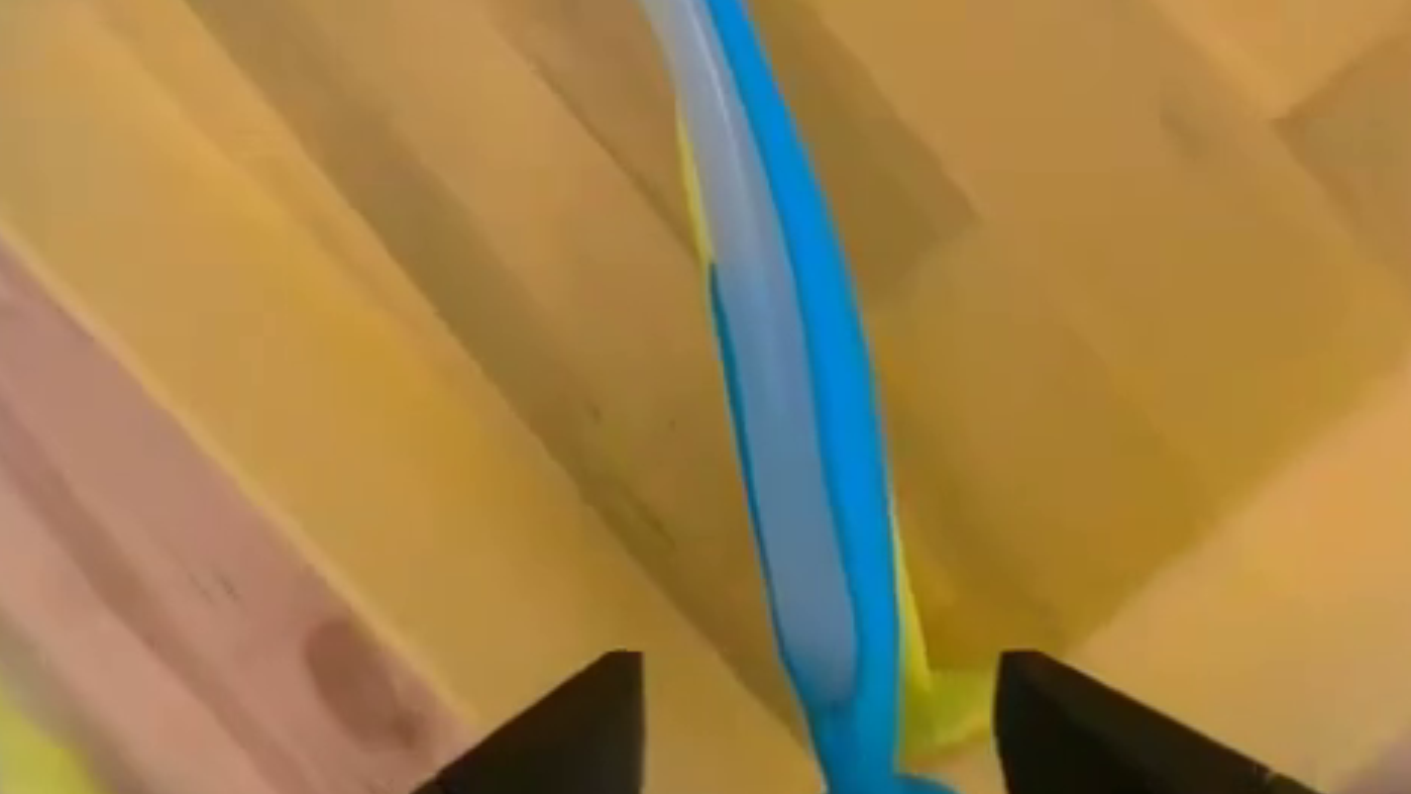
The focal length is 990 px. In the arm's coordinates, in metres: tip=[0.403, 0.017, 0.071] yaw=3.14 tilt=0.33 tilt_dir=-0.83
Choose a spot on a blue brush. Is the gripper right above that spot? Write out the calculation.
Blue brush: pixel (797, 492)
Spot straight below the gripper: (863, 632)
Error right in the image ≈ -0.008 m
Error up in the image ≈ 0.019 m
Image right, in the arm's axes = (cos(yaw), sin(yaw)) = (cos(3.14), sin(3.14)) = (-1.000, 0.002)
Image up, in the arm's axes = (-sin(yaw), cos(yaw)) = (-0.002, -1.000)
Move = error right · image right + error up · image up = -0.008 · (-1.000, 0.002) + 0.019 · (-0.002, -1.000) = (0.008, -0.019) m
New position = tip + move = (0.403, 0.017) + (0.008, -0.019) = (0.411, -0.002) m
Distance to move = √(0.008² + (-0.019)²) = 0.021 m
Lined up (within 0.02 m)? 0.021 ≥ 0.02, so no
